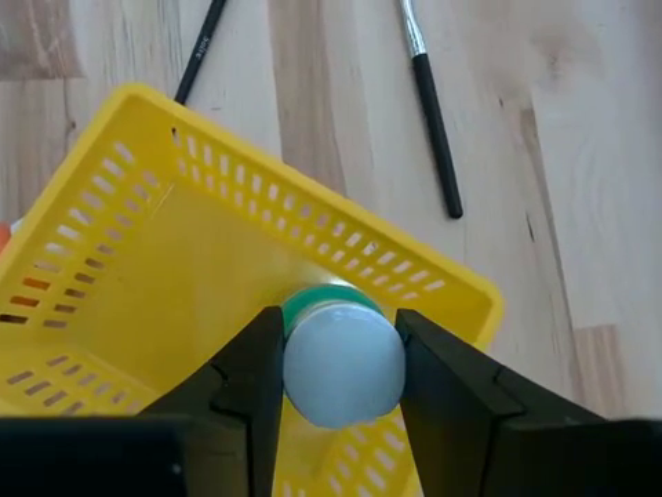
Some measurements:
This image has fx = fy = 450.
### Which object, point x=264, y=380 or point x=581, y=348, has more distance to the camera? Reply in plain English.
From the camera's viewpoint, the farther of point x=264, y=380 and point x=581, y=348 is point x=581, y=348.

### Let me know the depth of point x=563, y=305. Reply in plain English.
Point x=563, y=305 lies at roughly 224 millimetres from the camera.

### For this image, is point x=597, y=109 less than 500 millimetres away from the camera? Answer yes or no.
yes

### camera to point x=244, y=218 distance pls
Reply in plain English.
The depth of point x=244, y=218 is 202 millimetres.

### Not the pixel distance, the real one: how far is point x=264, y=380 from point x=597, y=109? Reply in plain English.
The straight-line distance between point x=264, y=380 and point x=597, y=109 is 246 millimetres.

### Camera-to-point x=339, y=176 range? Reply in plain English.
The distance from the camera to point x=339, y=176 comes out to 215 millimetres.

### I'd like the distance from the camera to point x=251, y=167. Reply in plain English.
Relative to the camera, point x=251, y=167 sits at a depth of 156 millimetres.

